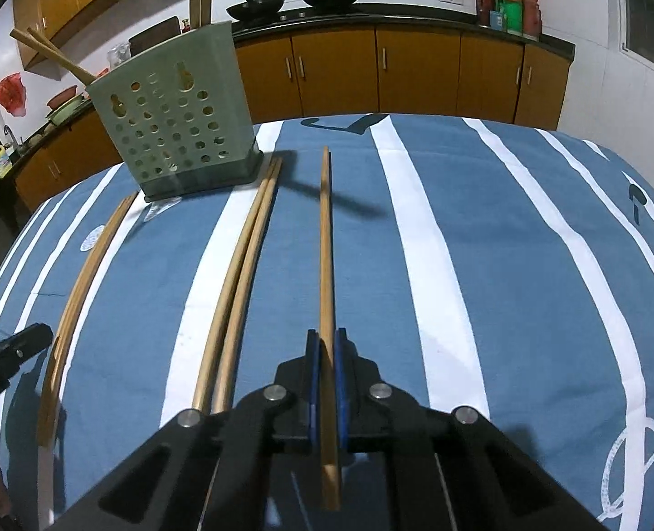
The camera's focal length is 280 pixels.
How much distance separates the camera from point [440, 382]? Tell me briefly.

11.2 centimeters from the camera.

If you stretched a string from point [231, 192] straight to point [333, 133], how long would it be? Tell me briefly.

It's about 13.1 centimeters.

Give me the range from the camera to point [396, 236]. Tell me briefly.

About 17.2 centimeters.

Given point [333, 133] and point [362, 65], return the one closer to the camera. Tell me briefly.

Closer: point [333, 133]

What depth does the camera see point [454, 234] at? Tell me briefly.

It's 16.9 centimeters away.

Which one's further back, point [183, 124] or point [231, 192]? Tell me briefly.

It's point [231, 192].

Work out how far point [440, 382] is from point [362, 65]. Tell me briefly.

They're about 135.0 centimeters apart.

